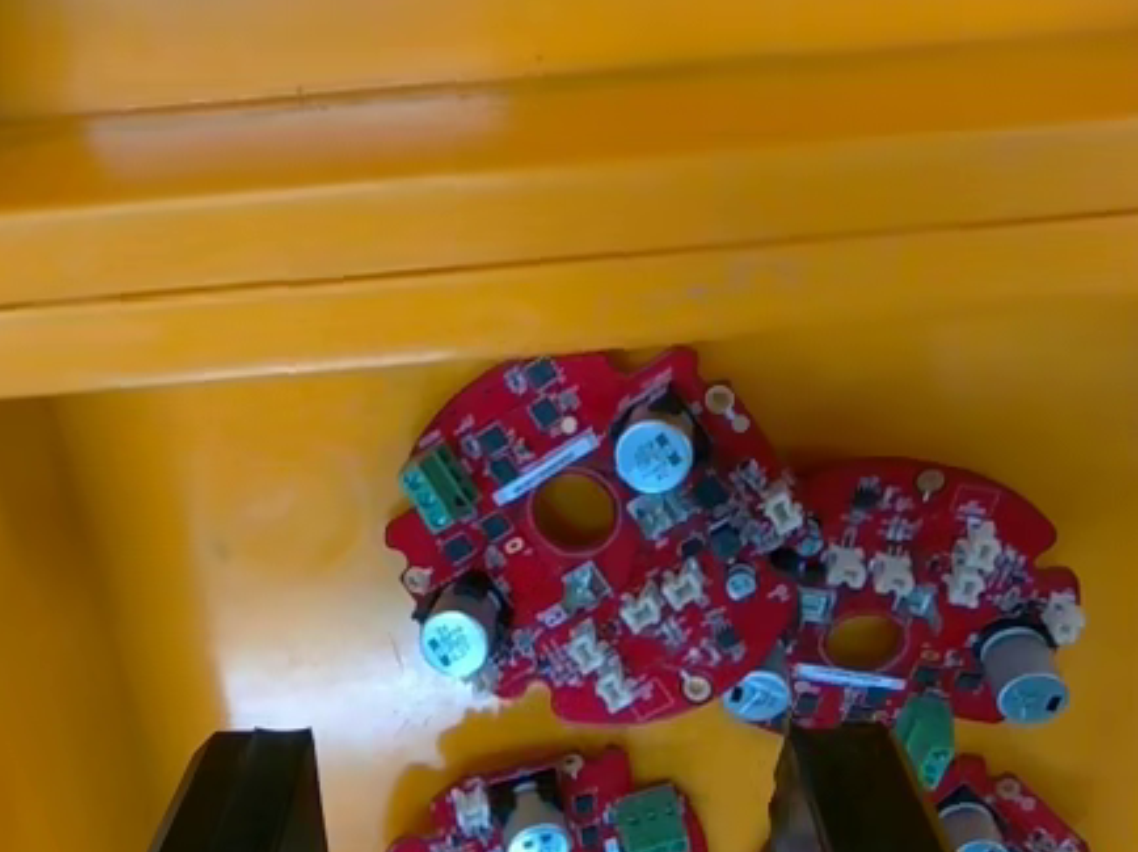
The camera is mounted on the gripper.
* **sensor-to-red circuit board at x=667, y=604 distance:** 231 millimetres
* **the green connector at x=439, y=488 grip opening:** 14 millimetres
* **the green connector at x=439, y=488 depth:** 223 millimetres
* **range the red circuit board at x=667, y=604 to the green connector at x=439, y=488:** 58 millimetres
